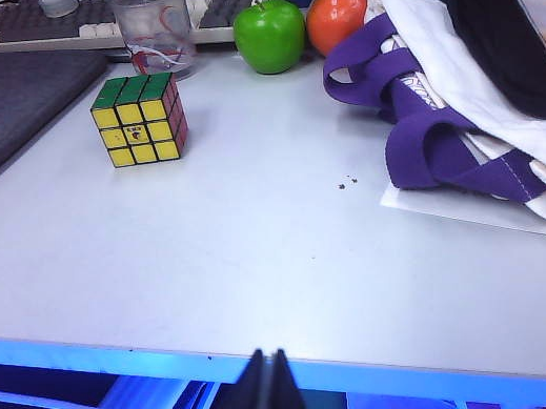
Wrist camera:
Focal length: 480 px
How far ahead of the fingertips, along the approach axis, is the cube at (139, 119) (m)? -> 0.29 m
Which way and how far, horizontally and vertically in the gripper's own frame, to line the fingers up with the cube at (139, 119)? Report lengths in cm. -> left: 14 cm and down: 8 cm
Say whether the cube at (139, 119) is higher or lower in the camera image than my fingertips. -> higher
